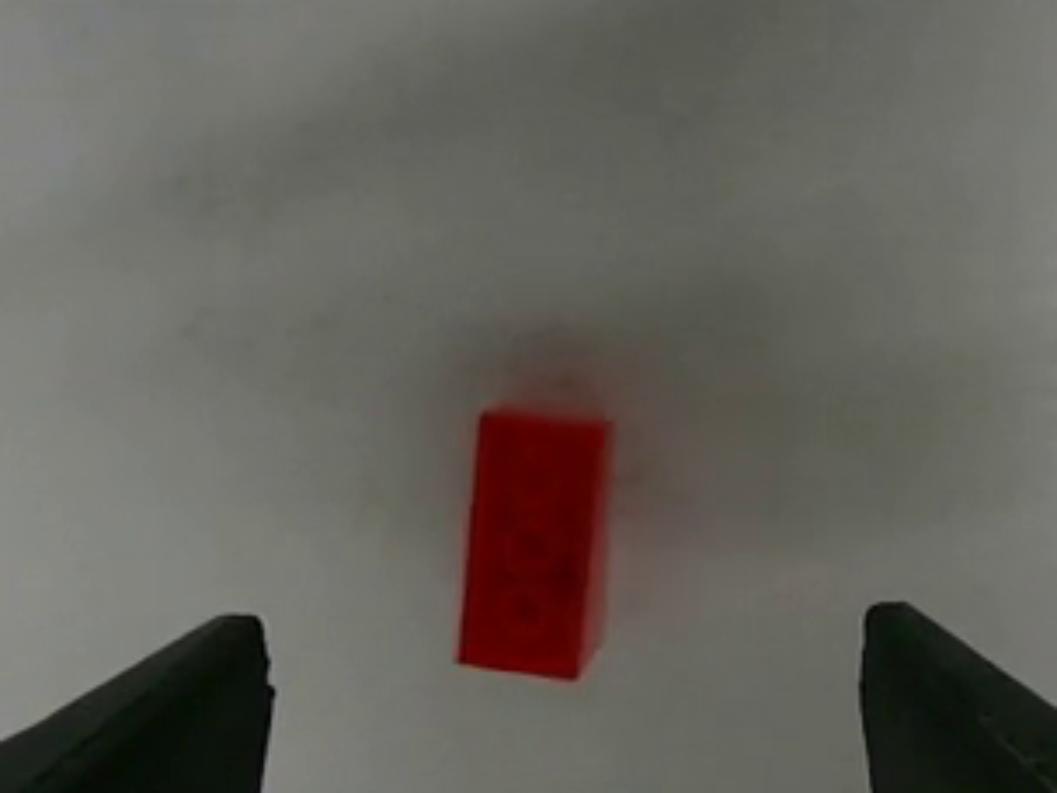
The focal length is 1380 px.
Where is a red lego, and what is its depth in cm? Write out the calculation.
Position in the image: (530, 620)
Edge pixels: (526, 673), (547, 416)
Apparent span = sqrt((547 - 526)**2 + (673 - 416)**2) = 258 px
Real span ~ 3.2 cm
Depth = focal length * real span / apparent span = 1380 * 3.2 / 258 = 17.1 cm
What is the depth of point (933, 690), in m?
0.115
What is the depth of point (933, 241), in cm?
15.5
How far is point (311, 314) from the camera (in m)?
0.173
